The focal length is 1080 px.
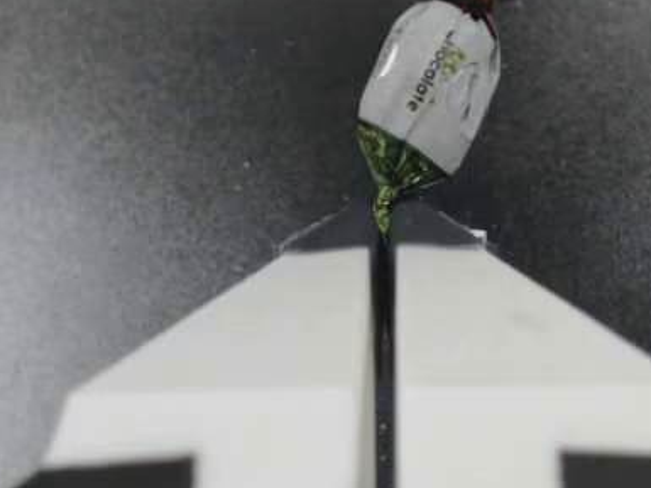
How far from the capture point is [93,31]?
0.385m

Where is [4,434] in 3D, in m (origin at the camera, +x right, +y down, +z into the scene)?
(-0.100, 0.060, 0.341)

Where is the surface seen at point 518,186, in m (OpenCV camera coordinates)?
(0.065, -0.019, 0.359)

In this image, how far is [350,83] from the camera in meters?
0.375

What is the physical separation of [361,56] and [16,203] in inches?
5.03

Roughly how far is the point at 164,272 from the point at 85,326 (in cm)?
3.1

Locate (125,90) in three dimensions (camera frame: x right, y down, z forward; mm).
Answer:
(-69, -53, 377)

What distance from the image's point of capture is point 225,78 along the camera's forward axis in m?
0.377

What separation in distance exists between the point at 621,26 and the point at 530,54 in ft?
0.114

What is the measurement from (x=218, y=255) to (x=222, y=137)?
1.68 inches

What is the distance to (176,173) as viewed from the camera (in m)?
0.366

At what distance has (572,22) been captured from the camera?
1.243 feet

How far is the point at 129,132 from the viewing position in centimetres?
37.2

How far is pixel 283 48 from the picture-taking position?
38.0 cm

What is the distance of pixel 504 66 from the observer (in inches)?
14.73

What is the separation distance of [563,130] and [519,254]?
0.048 metres

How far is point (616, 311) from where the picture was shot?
13.54 inches

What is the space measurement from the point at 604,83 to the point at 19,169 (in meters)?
0.203
